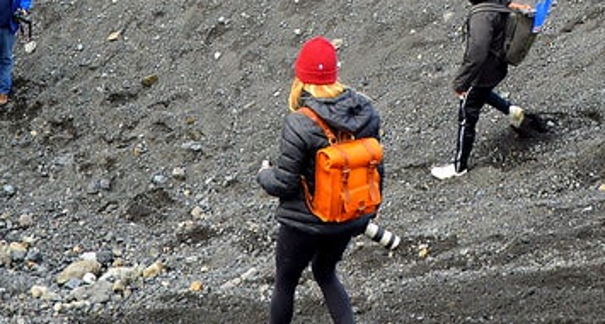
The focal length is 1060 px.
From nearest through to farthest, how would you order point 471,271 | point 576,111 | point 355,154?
point 355,154 < point 471,271 < point 576,111

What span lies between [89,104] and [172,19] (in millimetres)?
1590

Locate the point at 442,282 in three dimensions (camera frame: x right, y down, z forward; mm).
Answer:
(1035, 886, 8047)

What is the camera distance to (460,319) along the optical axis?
7417 millimetres

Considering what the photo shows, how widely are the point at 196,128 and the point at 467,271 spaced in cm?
458

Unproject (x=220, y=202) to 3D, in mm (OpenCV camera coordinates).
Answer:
(-830, 400, 10709)

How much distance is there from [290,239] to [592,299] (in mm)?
2160

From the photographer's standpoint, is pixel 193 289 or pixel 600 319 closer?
pixel 600 319

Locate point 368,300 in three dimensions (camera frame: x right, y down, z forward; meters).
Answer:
(0.49, 1.03, 8.04)

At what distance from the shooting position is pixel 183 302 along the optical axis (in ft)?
29.2

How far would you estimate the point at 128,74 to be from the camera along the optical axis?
502 inches

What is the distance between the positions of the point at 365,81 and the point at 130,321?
13.7 feet

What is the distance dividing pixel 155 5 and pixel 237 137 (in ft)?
9.25

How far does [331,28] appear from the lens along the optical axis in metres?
12.4

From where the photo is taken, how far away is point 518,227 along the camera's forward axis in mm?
8522

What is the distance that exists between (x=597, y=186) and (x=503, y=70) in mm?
1236

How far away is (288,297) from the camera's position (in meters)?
6.81

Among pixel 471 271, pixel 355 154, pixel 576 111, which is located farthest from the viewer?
pixel 576 111

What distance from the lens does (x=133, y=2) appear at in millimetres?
13510

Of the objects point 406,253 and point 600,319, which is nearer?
point 600,319

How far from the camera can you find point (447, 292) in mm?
7844

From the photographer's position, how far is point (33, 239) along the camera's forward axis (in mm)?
10655
